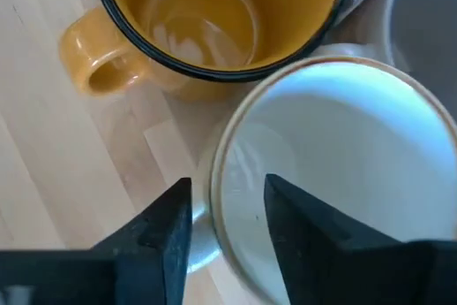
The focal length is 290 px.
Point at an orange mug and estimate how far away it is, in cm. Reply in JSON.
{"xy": [202, 39], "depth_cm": 20.3}
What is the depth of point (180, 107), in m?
0.35
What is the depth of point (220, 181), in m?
0.10
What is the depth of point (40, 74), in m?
0.33
